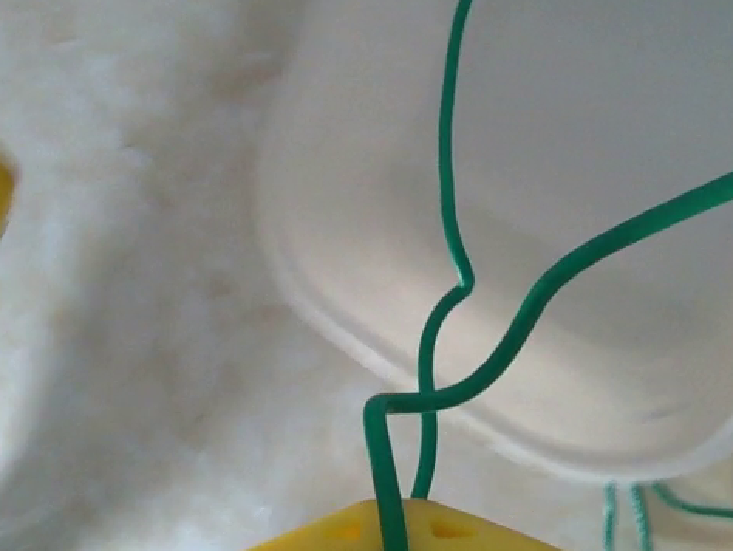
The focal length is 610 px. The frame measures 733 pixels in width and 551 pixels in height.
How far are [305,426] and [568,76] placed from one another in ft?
0.589

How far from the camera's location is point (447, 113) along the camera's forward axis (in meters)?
0.237

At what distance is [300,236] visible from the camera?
271 millimetres

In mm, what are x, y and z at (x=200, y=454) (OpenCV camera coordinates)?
(-83, 89, 302)

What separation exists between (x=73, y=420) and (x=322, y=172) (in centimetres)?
20.9

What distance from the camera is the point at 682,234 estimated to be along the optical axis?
198 mm

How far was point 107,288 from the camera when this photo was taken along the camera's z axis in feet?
1.077

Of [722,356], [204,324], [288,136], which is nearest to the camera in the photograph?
[722,356]

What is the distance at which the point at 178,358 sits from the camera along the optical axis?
306 mm

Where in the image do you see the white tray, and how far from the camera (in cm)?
(633, 155), 20.5 cm

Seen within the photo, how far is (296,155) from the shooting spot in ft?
0.887

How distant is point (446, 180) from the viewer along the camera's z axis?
0.781ft

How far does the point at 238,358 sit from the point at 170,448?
0.221 ft

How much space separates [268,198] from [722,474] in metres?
0.209

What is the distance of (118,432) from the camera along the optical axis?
0.328m

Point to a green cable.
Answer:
(452,229)

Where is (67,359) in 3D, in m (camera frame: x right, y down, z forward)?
(-0.169, 0.048, 0.345)

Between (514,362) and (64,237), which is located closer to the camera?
(514,362)
